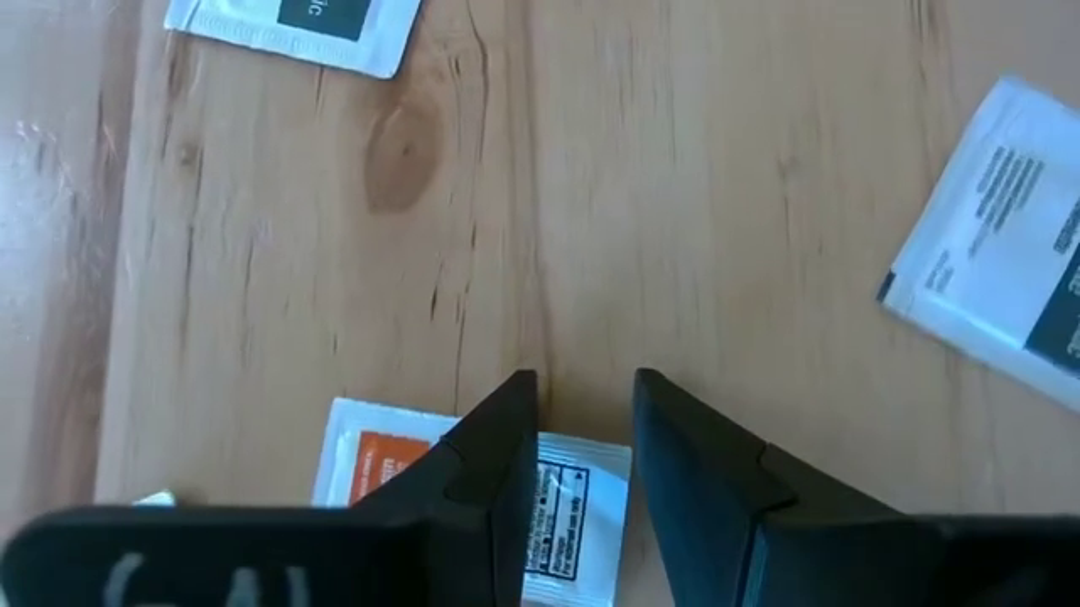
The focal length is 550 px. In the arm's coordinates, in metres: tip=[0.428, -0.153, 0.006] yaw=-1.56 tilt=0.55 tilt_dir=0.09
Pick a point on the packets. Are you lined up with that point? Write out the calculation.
Packets: at (1013, 236)
Where the gripper would land: (594, 403)
Error right in the image ≈ 0.084 m
Error up in the image ≈ 0.031 m
Image right, in the arm's axes = (cos(yaw), sin(yaw)) = (cos(-1.56), sin(-1.56)) = (0.011, -1.000)
Image up, in the arm's axes = (-sin(yaw), cos(yaw)) = (1.000, 0.011)
Move = error right × image right + error up × image up = 0.084 × (0.011, -1.000) + 0.031 × (1.000, 0.011) = (0.032, -0.084) m
Goal = tip + move = (0.428, -0.153) + (0.032, -0.084) = (0.460, -0.237) m
Distance to move = √(0.032² + (-0.084)²) = 0.090 m
Lined up (within 0.02 m)? 0.090 ≥ 0.02, so no
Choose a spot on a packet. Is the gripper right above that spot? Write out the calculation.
Packet: at (557, 504)
Where the gripper would land: (594, 403)
Error right in the image ≈ -0.008 m
Error up in the image ≈ -0.020 m
Image right, in the arm's axes = (cos(yaw), sin(yaw)) = (cos(-1.56), sin(-1.56)) = (0.011, -1.000)
Image up, in the arm's axes = (-sin(yaw), cos(yaw)) = (1.000, 0.011)
Move = error right × image right + error up × image up = -0.008 × (0.011, -1.000) + (-0.020) × (1.000, 0.011) = (-0.020, 0.008) m
Goal = tip + move = (0.428, -0.153) + (-0.020, 0.008) = (0.408, -0.145) m
Distance to move = √((-0.020)² + 0.008²) = 0.022 m
Lined up (within 0.02 m)? 0.022 ≥ 0.02, so no
